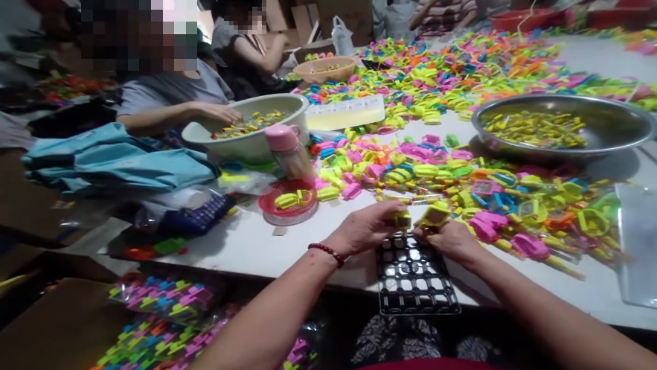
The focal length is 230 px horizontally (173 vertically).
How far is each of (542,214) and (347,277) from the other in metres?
0.378

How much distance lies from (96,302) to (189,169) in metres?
0.570

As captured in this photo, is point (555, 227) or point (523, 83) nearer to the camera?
point (555, 227)

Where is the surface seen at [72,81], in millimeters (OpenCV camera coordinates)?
(-2241, -1203, 2480)

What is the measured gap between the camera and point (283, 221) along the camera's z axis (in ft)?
1.850

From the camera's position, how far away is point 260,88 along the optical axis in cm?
147.7

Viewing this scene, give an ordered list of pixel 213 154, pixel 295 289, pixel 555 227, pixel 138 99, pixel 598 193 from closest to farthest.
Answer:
pixel 295 289, pixel 555 227, pixel 598 193, pixel 213 154, pixel 138 99

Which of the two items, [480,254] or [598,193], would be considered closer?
[480,254]

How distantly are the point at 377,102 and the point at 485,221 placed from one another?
26.30 inches

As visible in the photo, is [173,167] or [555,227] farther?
[173,167]

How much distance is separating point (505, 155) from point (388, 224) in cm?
40.7

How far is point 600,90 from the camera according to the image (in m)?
0.686

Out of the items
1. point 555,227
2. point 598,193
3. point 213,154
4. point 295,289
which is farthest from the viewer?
point 213,154

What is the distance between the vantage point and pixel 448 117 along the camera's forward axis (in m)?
0.822

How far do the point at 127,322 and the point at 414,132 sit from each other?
1097mm

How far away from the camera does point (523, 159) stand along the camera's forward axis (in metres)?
0.498

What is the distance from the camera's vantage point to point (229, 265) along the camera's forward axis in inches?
19.33

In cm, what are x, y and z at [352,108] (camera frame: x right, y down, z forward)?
(9.3, -37.4, 89.5)

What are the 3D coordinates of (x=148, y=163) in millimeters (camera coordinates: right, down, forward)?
(-311, -47, 458)

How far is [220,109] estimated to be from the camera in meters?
0.748

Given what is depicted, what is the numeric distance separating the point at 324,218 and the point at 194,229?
290mm

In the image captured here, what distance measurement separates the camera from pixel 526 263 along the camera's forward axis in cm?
35.1

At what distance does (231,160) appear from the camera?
0.643 m
